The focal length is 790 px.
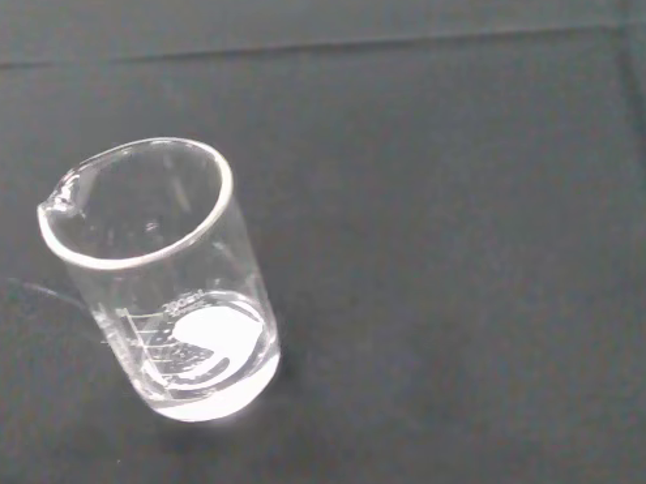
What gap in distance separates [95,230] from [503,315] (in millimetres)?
173

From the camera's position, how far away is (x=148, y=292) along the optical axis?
0.901 ft

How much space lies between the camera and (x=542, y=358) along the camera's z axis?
1.068ft

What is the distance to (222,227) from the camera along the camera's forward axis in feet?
0.914

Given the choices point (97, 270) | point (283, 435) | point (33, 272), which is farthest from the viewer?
point (33, 272)

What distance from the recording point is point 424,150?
1.430 ft

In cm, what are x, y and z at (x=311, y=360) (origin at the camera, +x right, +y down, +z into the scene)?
(-0.5, 5.2, 34.3)

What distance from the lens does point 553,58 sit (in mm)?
481

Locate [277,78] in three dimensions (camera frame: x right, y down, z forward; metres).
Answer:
(-0.029, -0.104, 0.512)

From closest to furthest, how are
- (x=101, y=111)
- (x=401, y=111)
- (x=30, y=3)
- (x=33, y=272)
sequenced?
(x=33, y=272) → (x=401, y=111) → (x=101, y=111) → (x=30, y=3)

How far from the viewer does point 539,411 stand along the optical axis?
1.011 ft

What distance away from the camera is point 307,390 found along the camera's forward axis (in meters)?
0.332

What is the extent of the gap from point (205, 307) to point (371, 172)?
16.7 centimetres

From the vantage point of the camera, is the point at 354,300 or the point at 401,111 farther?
the point at 401,111

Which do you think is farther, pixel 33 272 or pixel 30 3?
pixel 30 3

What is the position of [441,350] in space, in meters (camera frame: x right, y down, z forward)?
(0.050, 0.046, 0.336)

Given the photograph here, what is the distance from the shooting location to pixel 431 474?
0.971 ft

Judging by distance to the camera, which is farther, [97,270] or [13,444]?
[13,444]

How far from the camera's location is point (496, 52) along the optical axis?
0.494 m

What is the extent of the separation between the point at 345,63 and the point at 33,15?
27.5 centimetres

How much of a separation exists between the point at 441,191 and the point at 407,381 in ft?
0.395

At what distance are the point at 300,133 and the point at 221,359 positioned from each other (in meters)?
0.192

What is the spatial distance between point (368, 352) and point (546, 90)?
0.208m
